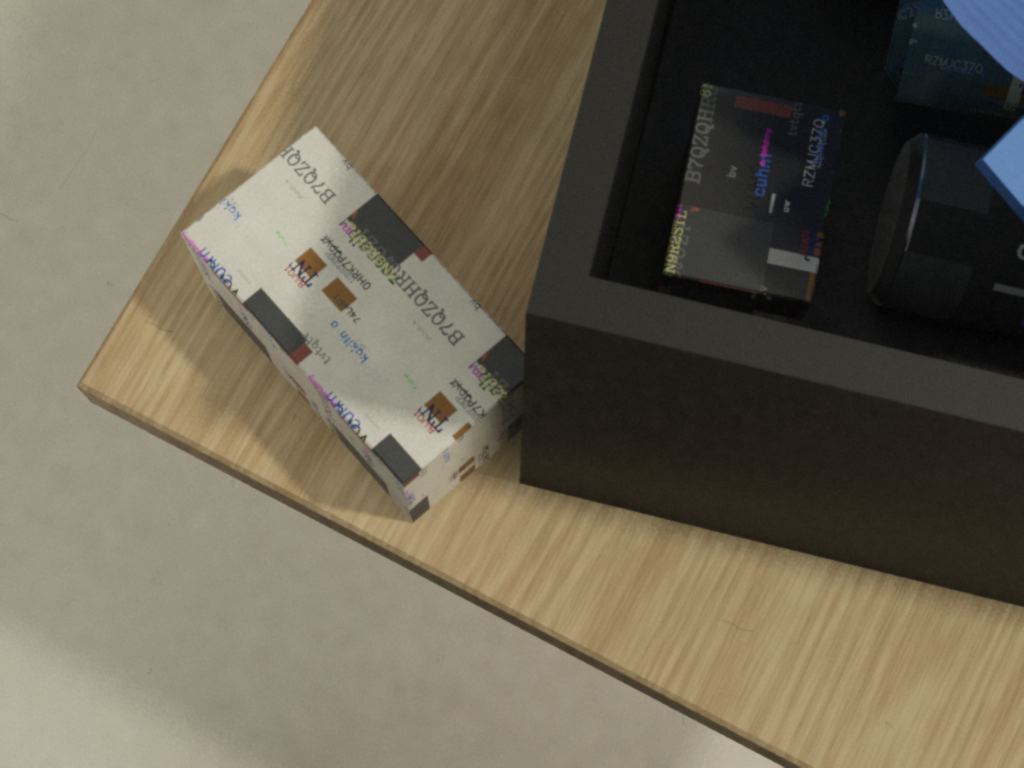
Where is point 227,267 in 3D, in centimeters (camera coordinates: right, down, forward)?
(-10.0, -4.1, 62.5)

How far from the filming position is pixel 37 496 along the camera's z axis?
1357 millimetres

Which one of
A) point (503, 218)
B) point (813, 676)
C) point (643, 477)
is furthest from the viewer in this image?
point (503, 218)

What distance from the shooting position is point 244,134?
715 mm

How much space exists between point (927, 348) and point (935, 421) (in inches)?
8.97

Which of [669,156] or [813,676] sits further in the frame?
[669,156]

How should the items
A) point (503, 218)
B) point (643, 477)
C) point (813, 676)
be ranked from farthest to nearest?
point (503, 218)
point (813, 676)
point (643, 477)

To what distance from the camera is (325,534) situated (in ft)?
4.43

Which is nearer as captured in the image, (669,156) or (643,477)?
(643,477)

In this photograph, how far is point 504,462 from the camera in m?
0.68

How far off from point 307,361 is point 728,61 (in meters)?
0.23

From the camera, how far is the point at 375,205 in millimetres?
631

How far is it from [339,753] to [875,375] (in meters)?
0.92

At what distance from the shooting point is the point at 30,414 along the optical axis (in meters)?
1.37

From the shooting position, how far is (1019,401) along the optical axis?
18.12 inches

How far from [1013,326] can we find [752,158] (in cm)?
11.6

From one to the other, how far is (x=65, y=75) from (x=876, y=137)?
2.973ft

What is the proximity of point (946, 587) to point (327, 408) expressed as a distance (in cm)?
24.1

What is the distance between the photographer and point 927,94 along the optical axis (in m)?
0.65

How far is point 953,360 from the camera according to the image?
688 mm

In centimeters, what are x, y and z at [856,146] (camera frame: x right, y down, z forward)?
(13.8, -9.5, 71.1)

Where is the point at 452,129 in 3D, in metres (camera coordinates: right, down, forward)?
(-0.024, -0.102, 0.716)

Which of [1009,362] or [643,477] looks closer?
[643,477]
